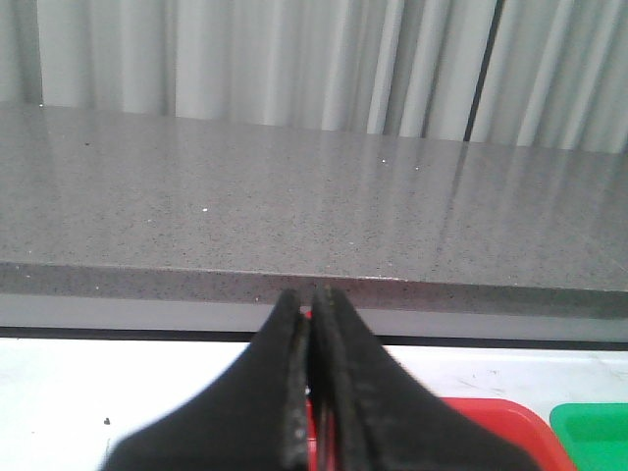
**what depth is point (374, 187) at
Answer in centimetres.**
I'd say 81.7 cm.

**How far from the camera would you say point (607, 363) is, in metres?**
Point (607, 363) sits about 0.602 m away.

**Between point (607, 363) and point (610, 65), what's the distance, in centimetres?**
Best guess: 82.6 cm.

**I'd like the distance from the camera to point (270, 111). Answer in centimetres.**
It's roughly 108.8 cm from the lens.

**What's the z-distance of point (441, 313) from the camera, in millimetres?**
Somewhere near 573 mm.

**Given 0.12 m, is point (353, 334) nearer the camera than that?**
Yes

